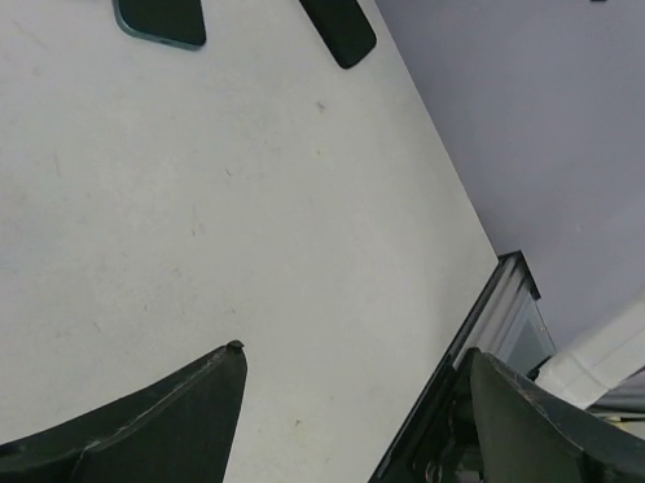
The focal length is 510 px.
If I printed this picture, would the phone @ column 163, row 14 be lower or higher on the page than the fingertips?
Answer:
Higher
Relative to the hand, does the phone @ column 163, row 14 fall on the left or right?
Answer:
Left
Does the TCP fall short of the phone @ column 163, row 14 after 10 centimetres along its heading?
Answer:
Yes
